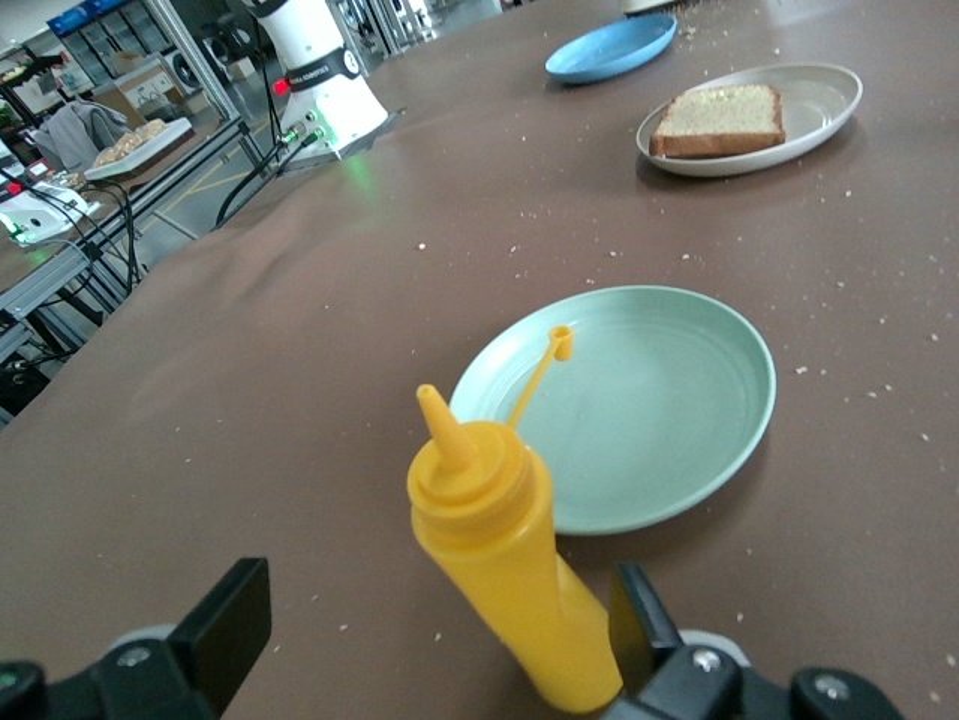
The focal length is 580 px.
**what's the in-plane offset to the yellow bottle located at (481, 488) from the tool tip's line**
Right by 10 mm, then up by 24 mm.

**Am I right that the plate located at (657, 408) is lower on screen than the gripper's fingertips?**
No.

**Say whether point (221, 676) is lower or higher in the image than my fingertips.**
Lower.

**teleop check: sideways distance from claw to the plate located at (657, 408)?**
Right by 119 mm.

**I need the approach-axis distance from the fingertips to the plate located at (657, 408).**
About 192 mm.

